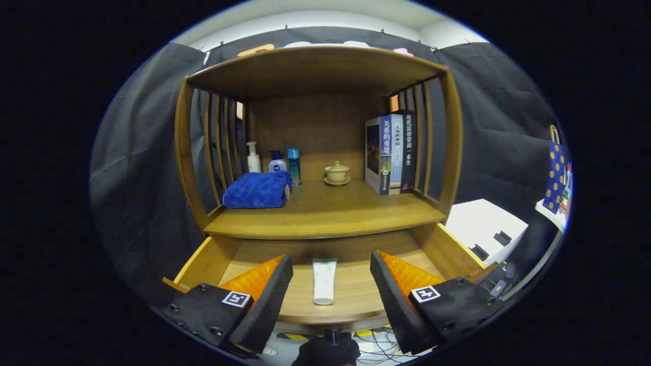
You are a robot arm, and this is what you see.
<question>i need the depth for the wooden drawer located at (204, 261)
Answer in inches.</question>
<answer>9.7 inches</answer>
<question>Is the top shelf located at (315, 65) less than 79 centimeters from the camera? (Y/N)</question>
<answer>Y</answer>
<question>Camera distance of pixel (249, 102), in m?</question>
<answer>0.561 meters</answer>
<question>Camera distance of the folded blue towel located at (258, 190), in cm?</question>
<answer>42.1 centimeters</answer>
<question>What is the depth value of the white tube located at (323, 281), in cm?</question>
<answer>29.1 centimeters</answer>
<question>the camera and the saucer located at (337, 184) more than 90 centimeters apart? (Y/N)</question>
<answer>N</answer>
